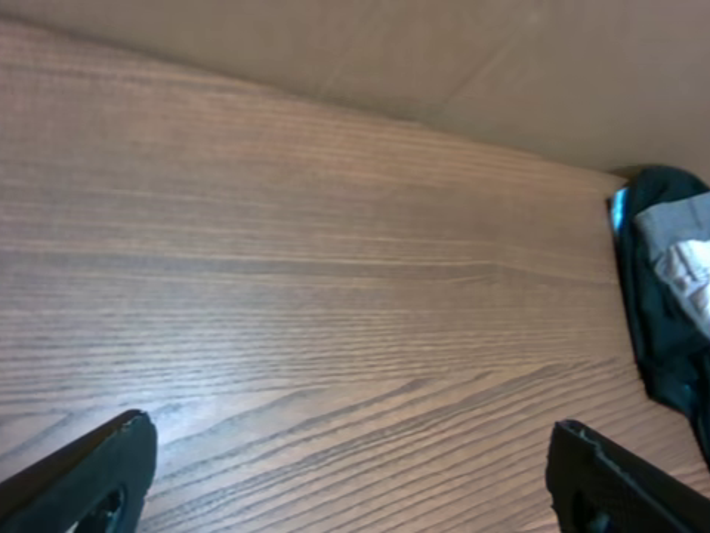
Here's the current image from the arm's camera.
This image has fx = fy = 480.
1. Tell me the distance from the viewpoint to the surface at 549,30. (Unit: centimetres) Number only.
42.4
2. I need to know which of the surface at 302,237 and the surface at 632,505 is farther from the camera.
surface at 302,237
3. How far into the scene is the surface at 497,160, counting from the camera? (Unit: centimetres) Number only.
55.0
4. Depth to the surface at 17,413, please. (Unit: centimetres) Number only.
23.6
